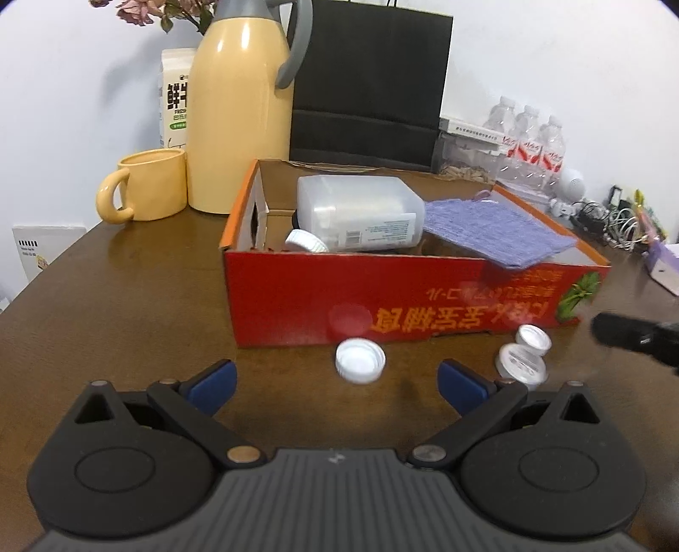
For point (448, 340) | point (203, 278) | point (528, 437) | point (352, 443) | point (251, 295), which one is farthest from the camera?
point (203, 278)

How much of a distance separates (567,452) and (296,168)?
36.0 cm

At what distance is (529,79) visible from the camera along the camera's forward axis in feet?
1.533

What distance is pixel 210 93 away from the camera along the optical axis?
29.2 cm

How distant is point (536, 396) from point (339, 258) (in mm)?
114

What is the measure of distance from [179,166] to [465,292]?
1.155 feet

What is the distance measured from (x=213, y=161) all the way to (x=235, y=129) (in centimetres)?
4.7

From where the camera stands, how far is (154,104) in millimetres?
503

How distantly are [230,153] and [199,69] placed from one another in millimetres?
114

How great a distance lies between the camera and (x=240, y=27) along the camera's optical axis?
0.261 m

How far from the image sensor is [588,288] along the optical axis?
223mm

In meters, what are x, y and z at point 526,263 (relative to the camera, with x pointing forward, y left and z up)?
(0.167, -0.113, 0.013)

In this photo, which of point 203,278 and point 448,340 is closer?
point 448,340

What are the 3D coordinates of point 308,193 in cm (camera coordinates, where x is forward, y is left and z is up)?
(20.9, 2.0, 6.2)

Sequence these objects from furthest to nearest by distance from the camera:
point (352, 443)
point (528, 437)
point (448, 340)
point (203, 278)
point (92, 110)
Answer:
point (92, 110)
point (203, 278)
point (448, 340)
point (352, 443)
point (528, 437)

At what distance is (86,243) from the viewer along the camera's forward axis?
28.5 centimetres

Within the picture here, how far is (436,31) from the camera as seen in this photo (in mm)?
350

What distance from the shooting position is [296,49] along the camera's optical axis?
0.888 feet

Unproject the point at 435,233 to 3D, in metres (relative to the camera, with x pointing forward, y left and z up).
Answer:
(0.222, -0.071, 0.037)

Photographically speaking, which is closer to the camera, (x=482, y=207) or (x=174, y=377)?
(x=174, y=377)

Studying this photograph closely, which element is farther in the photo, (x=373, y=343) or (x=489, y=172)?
(x=489, y=172)

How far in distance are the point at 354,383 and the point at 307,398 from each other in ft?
0.099

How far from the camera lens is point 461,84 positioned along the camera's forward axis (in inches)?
19.43
